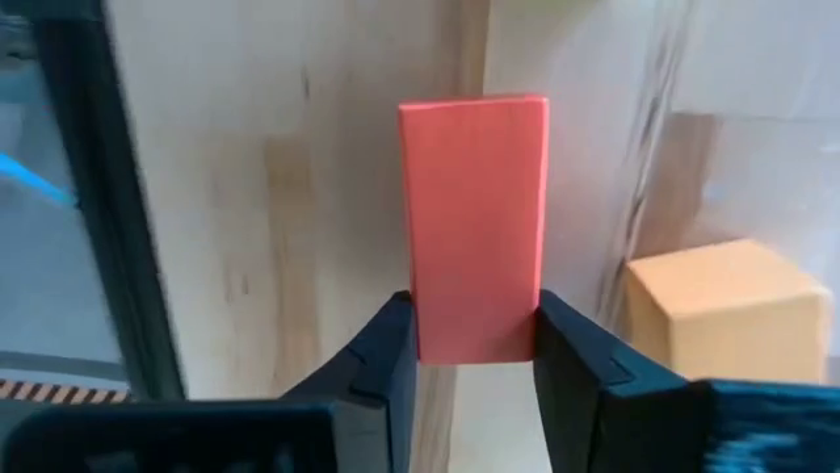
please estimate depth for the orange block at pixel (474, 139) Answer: The orange block at pixel (474, 139) lies at roughly 0.082 m from the camera.
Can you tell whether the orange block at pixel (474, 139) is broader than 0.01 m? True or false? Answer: True
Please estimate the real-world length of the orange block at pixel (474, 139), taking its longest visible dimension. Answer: In the real world, the longest dimension of the orange block at pixel (474, 139) is about 0.058 m.
